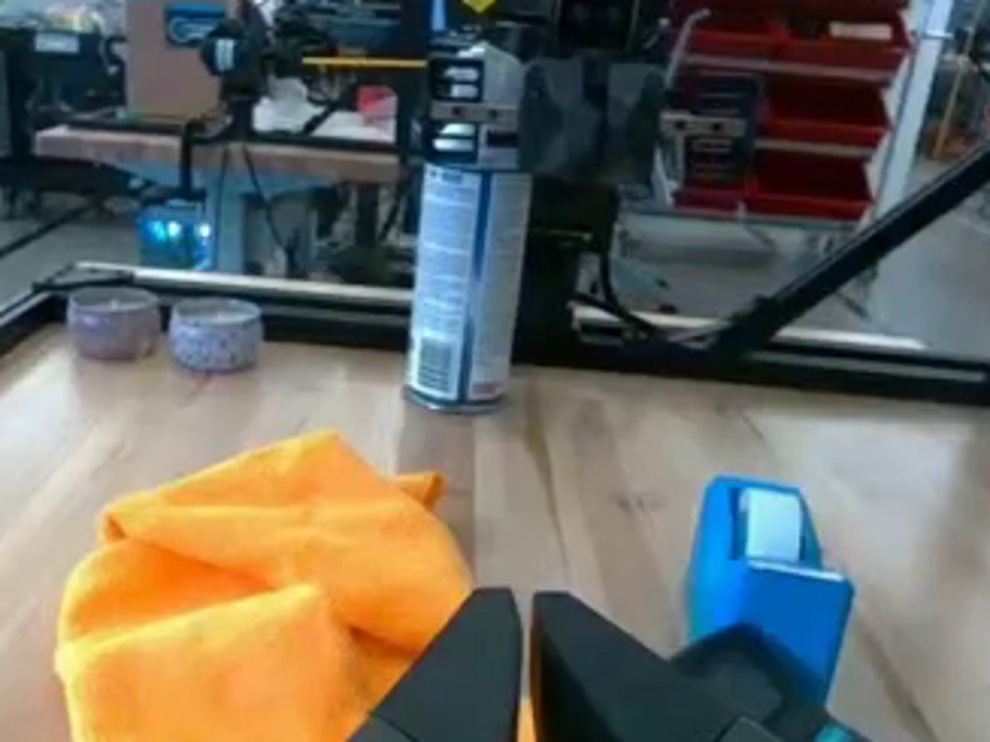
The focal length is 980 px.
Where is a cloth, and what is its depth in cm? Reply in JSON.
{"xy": [213, 692], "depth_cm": 30.6}
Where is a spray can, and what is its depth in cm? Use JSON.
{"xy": [473, 219], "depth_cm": 56.4}
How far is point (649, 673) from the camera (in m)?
0.081
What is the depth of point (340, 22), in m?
3.087
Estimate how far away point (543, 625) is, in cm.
9.3
